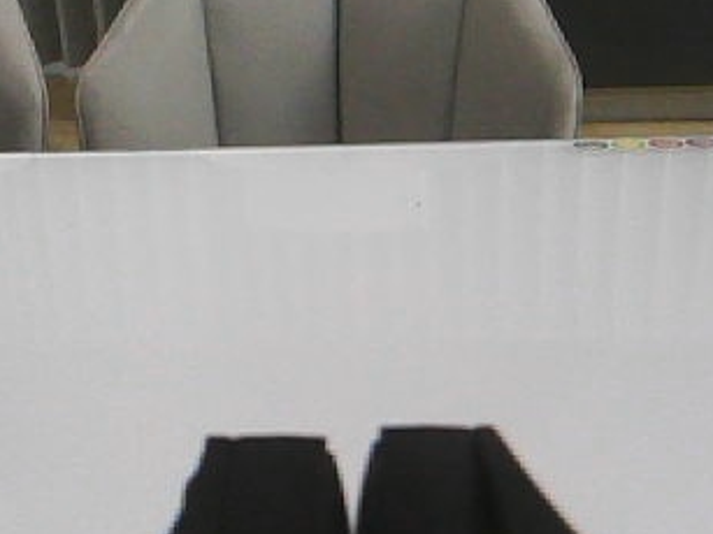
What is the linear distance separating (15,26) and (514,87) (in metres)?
0.479

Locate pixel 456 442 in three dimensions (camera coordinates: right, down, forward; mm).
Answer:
(11, 19, 126)

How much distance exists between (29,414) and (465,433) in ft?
1.418

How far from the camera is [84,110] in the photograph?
3.511ft

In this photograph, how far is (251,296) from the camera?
2.088 feet

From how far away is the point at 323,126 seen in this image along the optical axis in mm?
1163

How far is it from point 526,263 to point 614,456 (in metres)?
0.196

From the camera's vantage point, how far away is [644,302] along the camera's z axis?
61.8 cm

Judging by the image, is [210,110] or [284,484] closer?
[284,484]

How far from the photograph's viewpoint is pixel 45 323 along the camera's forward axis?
0.612m

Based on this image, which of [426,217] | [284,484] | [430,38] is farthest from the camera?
[430,38]

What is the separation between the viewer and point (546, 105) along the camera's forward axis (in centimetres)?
101.5

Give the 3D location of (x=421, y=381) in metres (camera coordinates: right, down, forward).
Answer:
(0.031, 0.054, 0.547)

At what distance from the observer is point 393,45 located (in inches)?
44.34

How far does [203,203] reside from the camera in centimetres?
77.3

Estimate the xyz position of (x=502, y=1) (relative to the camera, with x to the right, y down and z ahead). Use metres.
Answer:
(0.135, -0.246, 1.051)

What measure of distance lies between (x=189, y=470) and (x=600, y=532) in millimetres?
167

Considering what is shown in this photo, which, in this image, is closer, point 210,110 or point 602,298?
point 602,298

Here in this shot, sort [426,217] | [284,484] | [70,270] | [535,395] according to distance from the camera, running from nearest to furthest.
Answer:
[284,484], [535,395], [70,270], [426,217]

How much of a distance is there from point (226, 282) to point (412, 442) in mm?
533

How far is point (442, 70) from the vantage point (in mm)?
1108

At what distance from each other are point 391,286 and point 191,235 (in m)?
0.149

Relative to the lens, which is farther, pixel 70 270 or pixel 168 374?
pixel 70 270
